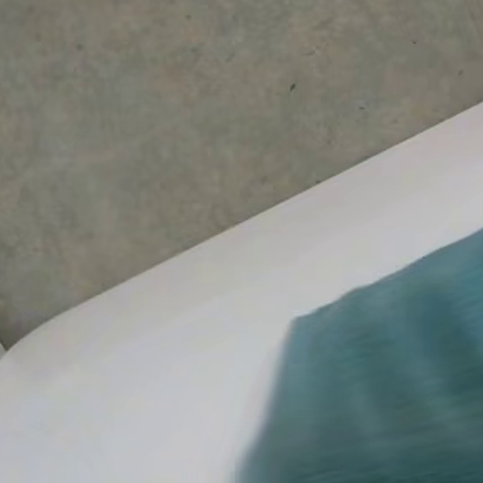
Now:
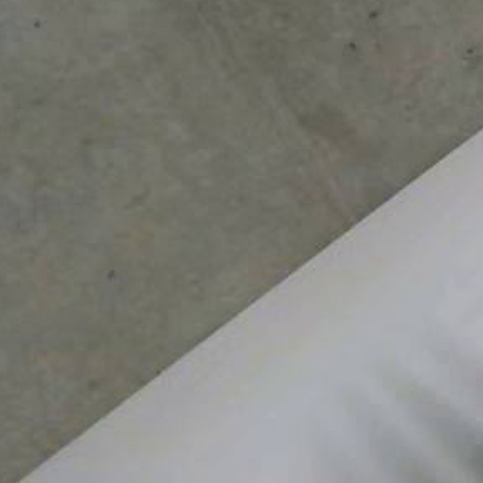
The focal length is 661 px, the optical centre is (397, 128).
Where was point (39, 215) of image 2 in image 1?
[240, 21]
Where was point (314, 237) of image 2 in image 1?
[473, 89]
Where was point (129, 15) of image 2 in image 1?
out of view
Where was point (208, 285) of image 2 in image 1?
[373, 114]
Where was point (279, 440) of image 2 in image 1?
[452, 229]
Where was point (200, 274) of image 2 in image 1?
[367, 102]
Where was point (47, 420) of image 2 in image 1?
[224, 200]
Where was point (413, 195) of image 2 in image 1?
out of view
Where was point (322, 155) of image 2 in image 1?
out of view
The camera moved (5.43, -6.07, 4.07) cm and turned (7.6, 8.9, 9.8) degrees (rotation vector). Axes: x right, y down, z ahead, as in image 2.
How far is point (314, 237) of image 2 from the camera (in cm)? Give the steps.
Same point in image 1: (473, 89)
Lens distortion: small
With the camera's turn undone = (473, 89) rotated by (-7.6, -8.9, -9.8) degrees = (370, 173)
Shift in y = 173 - 237 = -64 px
Pixels from centre = 173 - 128 = 45 px
Depth = (focal length * move down - pixels from centre * move ahead) / shift = (661 * (-6.07) - 45 * 4.07) / (-64) = (-4012.27 - 183.15) / (-64) = -4195.42 / (-64) = 65.6 cm
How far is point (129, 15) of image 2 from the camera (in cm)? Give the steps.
Same point in image 1: out of view, so can't triangulate
Depth: about 59.5 cm
